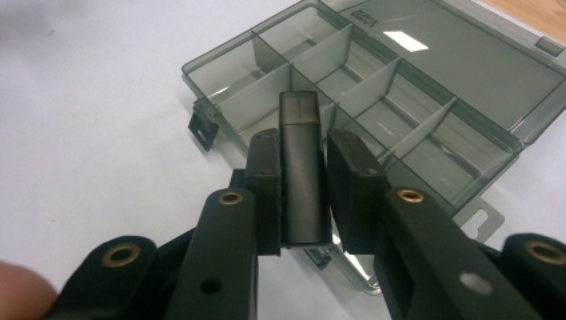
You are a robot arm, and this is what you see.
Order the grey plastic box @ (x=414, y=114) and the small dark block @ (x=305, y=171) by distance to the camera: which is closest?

Looks like the small dark block.

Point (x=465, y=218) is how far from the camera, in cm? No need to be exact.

Approximately 16 cm.

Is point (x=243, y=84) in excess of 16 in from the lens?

No.

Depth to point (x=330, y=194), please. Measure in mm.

The depth is 98 mm.

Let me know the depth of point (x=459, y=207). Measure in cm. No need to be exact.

Looks like 16 cm.

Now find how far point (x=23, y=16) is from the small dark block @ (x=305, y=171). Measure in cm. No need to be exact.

My estimate is 40 cm.

